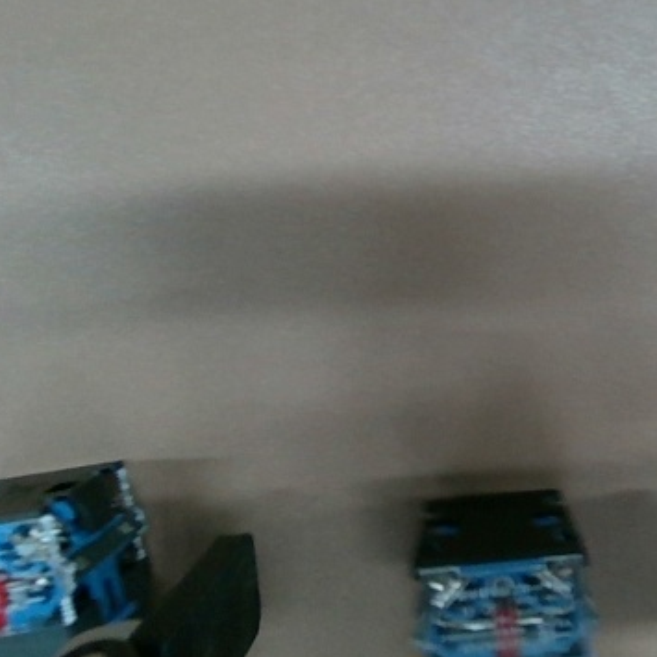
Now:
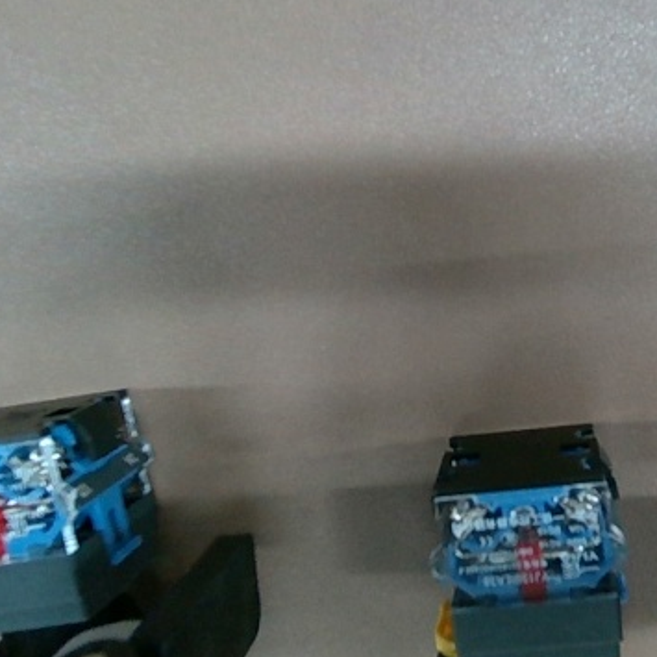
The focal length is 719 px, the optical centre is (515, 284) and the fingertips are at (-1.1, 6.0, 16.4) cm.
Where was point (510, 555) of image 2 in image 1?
[489, 623]
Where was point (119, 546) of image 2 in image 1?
[114, 613]
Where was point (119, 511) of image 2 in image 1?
[115, 579]
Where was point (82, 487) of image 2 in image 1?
[80, 560]
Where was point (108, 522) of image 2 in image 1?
[104, 591]
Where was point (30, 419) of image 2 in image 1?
[31, 494]
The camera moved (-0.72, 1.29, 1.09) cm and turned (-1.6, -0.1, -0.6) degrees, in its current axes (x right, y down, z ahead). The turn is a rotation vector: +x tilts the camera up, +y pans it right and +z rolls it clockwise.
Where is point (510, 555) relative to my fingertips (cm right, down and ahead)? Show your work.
Match in image 1: (489, 623)
Lens distortion: small
Without the rotation = (489, 623) rotated by (1.6, 0.1, 0.6) degrees = (487, 598)
Disparity in y = 598 − 555 = 43 px
Pixels from centre = 598 − 284 = 314 px
Depth = (focal length × move down − pixels from centre × move ahead) / disparity = (719 × 1.29 − 314 × 1.09) / 43 = (927.51 − 342.26) / 43 = 585.25 / 43 = 13.6 cm
Right of the camera = (x − centre x) × depth / focal length = (510 − 515) × 13.6 / 719 = -0.1 cm
Down from the camera = (y − centre y) × depth / focal length = (555 − 284) × 13.6 / 719 = 5.1 cm
Offset = (right, down, depth) − fingertips = (-0.1, 5.1, 13.6) − (-1.1, 6.0, 16.4) = (1.0, -0.9, -2.8) cm
Between the fingers? maybe
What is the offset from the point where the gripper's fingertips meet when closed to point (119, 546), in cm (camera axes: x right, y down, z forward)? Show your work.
Match in image 1: (114, 613)
Lens distortion: small
Without the rotation = (114, 613) rotated by (1.6, 0.1, 0.6) degrees = (117, 585)
Disparity in y = 585 − 546 = 39 px
Pixels from centre = 585 − 284 = 301 px
Depth = (focal length × move down − pixels from centre × move ahead) / disparity = (719 × 1.29 − 301 × 1.09) / 39 = (927.51 − 328.09) / 39 = 599.42 / 39 = 15.4 cm
Right of the camera = (x − centre x) × depth / focal length = (119 − 515) × 15.4 / 719 = -8.5 cm
Down from the camera = (y − centre y) × depth / focal length = (546 − 284) × 15.4 / 719 = 5.6 cm
Offset = (right, down, depth) − fingertips = (-8.5, 5.6, 15.4) − (-1.1, 6.0, 16.4) = (-7.4, -0.4, -1.0) cm
Between the fingers? no
